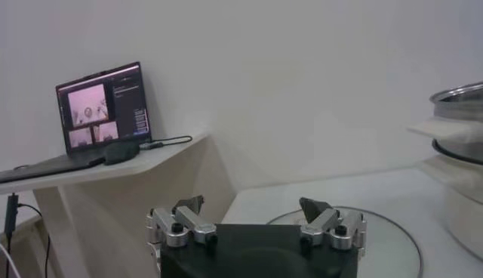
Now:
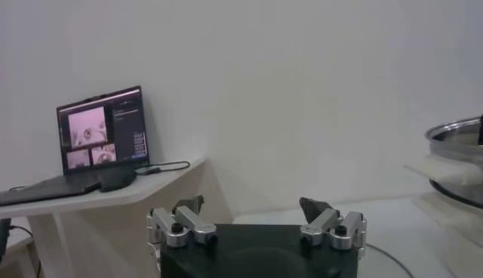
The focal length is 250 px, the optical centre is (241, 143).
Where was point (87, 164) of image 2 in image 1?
[90, 142]
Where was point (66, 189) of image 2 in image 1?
[70, 165]
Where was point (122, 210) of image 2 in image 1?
[126, 187]
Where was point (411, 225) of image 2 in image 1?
[412, 193]
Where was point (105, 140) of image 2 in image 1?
[106, 117]
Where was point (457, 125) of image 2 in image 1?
[463, 90]
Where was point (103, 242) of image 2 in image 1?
[109, 218]
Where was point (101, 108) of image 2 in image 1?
[101, 85]
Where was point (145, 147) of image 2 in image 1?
[146, 124]
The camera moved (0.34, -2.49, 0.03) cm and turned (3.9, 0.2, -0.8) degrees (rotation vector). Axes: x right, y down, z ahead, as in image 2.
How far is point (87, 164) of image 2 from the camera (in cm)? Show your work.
Match in image 1: (90, 142)
Lens distortion: small
With the camera's turn undone = (90, 142) rotated by (-3.9, -0.2, 0.8) degrees = (88, 157)
Shift in y = 157 - 164 = -7 px, too small to triangulate
Depth ≈ 88.3 cm
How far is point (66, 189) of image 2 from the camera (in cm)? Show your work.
Match in image 1: (70, 165)
Lens distortion: small
With the camera's turn undone = (70, 165) rotated by (-3.9, -0.2, 0.8) degrees = (67, 180)
Shift in y = 180 - 189 = -9 px, too small to triangulate
Depth ≈ 58.8 cm
